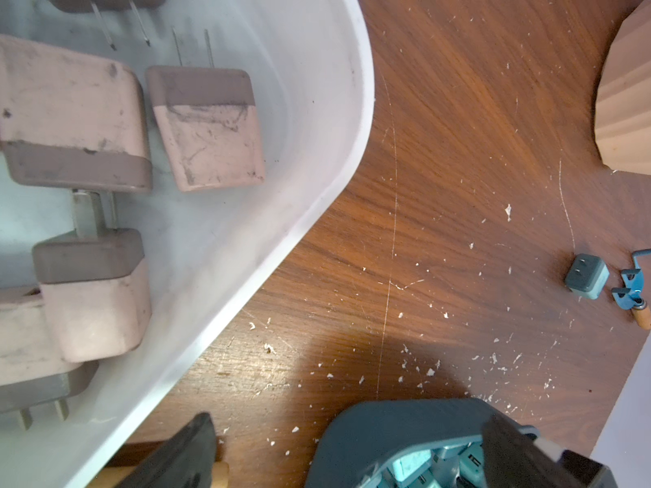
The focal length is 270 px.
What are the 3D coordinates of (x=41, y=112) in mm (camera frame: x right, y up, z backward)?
(-98, 43, -105)

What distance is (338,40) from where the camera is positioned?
0.114 meters

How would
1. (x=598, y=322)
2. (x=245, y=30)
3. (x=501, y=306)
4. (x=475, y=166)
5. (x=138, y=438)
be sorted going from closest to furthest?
(x=245, y=30), (x=138, y=438), (x=475, y=166), (x=501, y=306), (x=598, y=322)

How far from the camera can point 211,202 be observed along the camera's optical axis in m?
0.155

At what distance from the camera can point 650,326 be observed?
44.3 centimetres

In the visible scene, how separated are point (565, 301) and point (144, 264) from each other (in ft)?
1.509

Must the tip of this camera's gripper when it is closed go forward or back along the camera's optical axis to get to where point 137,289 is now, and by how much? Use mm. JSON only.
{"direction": "forward", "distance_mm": 32}

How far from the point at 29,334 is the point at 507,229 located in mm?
337

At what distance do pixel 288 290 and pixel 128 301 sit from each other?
89 mm

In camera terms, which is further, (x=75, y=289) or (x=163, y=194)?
(x=163, y=194)

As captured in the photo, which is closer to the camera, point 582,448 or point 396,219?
point 396,219

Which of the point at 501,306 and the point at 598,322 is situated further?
the point at 598,322

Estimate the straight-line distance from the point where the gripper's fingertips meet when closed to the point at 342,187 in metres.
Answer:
0.080

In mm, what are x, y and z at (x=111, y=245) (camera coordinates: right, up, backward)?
(-81, -1, -110)

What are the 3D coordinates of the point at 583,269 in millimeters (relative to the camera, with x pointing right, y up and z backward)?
(316, -29, -311)

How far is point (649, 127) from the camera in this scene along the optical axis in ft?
0.761

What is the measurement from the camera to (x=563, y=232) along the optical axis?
302 millimetres

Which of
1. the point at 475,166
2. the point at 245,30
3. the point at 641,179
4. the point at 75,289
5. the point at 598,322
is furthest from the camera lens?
the point at 598,322

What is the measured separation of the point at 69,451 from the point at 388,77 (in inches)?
9.74

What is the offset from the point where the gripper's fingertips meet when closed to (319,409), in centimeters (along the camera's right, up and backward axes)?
(-1.2, -7.0, -12.3)

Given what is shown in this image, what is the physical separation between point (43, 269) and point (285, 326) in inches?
4.78

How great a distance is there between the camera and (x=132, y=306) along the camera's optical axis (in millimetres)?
118

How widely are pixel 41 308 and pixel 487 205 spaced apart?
0.973 feet

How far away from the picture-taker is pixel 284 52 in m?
0.146

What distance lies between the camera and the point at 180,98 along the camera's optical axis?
0.119 metres

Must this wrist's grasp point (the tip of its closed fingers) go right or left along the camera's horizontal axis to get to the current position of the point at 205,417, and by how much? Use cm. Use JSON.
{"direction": "left", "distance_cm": 4.7}

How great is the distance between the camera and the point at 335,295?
201 mm
